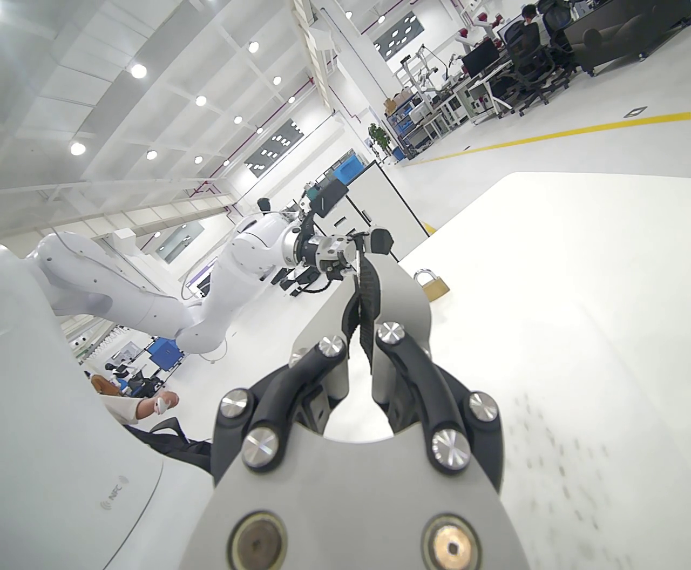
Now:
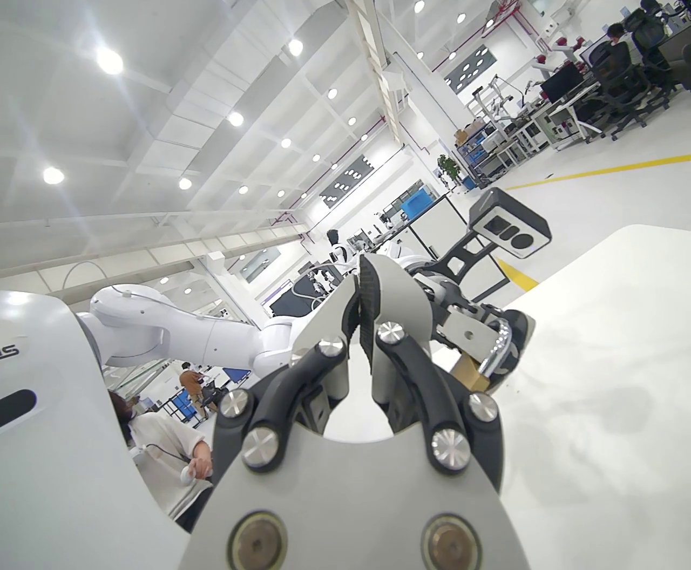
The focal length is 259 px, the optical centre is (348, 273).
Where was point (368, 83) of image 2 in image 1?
[294, 39]
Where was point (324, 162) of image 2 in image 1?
[247, 125]
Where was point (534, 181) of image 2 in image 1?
[455, 152]
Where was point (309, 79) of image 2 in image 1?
[225, 28]
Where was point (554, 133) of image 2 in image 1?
[473, 107]
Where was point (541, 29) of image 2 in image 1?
[466, 3]
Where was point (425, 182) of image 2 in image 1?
[356, 152]
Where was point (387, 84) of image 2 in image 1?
[314, 42]
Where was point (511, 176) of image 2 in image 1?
[435, 148]
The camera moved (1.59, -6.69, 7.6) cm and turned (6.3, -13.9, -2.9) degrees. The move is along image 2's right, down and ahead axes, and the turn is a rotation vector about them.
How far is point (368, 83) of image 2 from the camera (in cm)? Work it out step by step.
Match in image 1: (294, 39)
Lens distortion: too large to triangulate
Estimated depth ≈ 545.1 cm
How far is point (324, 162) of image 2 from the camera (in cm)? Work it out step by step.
Match in image 1: (247, 125)
Lens distortion: small
Without the rotation = (247, 125) rotated by (-6.3, 13.9, 2.9) degrees = (324, 165)
Shift in y = 165 − 162 = 3 px, too small to triangulate
Estimated depth ≈ 663.3 cm
